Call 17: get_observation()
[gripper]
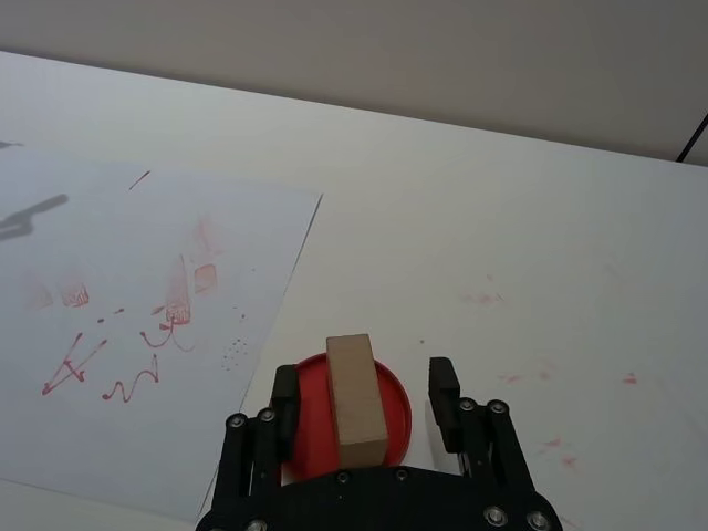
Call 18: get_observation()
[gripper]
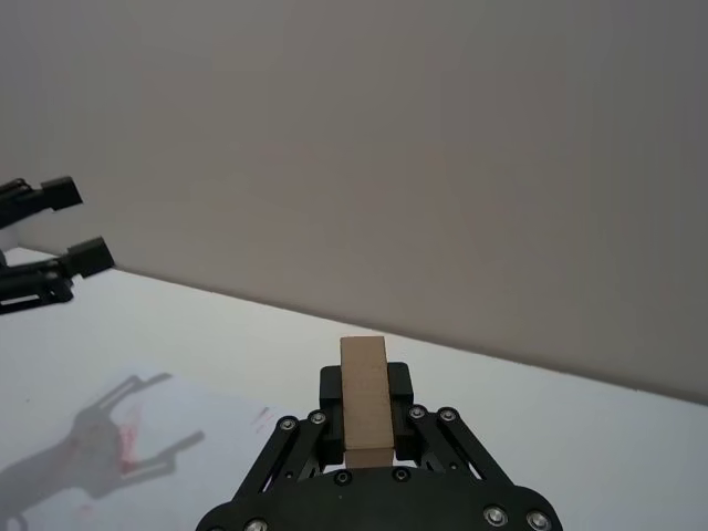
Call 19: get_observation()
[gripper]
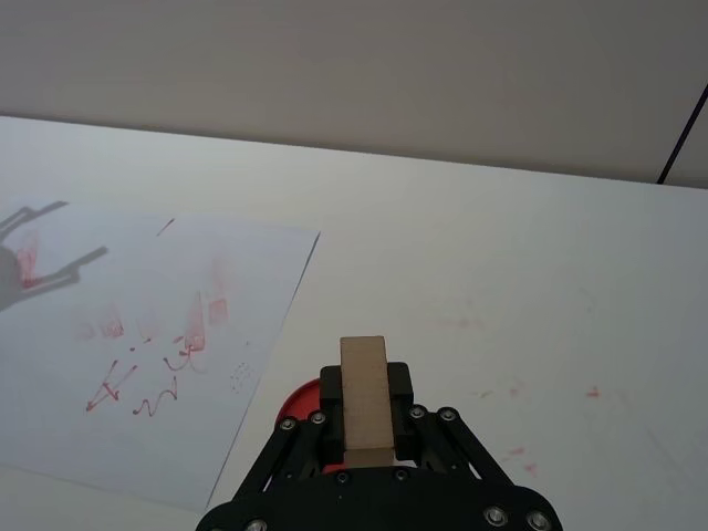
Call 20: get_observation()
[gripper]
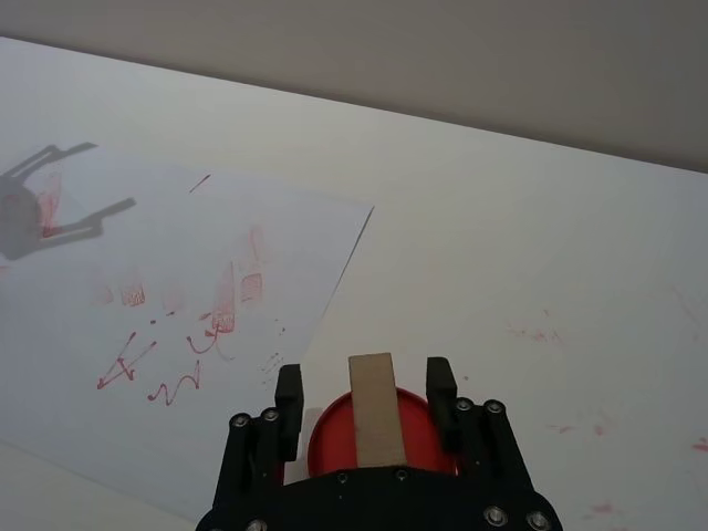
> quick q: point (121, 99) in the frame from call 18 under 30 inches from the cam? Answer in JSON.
{"answer": true}
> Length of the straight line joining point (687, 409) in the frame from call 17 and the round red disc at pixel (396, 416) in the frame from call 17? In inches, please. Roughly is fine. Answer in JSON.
{"answer_in": 6}
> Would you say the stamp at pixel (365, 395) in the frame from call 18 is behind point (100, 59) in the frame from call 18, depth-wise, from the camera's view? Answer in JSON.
{"answer": false}
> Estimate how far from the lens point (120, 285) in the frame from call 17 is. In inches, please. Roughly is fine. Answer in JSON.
{"answer_in": 10}
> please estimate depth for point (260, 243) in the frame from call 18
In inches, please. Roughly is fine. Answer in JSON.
{"answer_in": 18}
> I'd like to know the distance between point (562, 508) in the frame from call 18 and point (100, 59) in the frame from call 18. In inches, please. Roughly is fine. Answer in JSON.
{"answer_in": 21}
